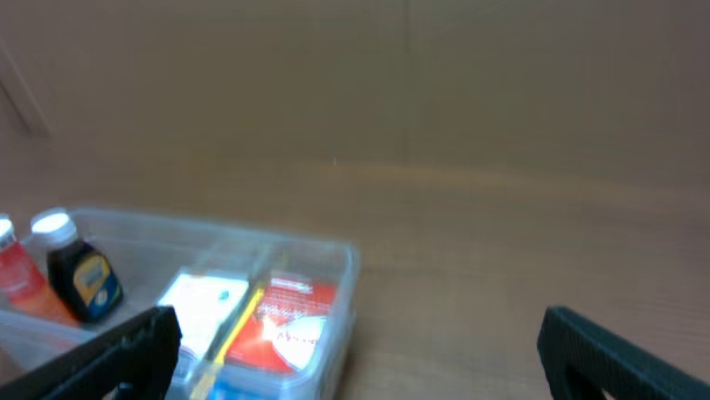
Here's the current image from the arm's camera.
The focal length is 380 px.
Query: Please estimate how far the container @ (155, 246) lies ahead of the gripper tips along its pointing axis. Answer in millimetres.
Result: Roughly 255 millimetres.
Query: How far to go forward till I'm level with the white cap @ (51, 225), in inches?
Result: Roughly 8.9 inches.
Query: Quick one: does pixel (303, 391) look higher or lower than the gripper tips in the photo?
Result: Lower.
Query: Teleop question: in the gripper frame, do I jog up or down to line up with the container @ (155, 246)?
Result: Down.
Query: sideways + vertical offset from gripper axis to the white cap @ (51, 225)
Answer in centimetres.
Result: 27.9 centimetres to the left / 10.3 centimetres down.
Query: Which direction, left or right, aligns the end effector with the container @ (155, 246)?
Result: Left.
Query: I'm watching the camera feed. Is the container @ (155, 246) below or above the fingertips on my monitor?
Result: Above.
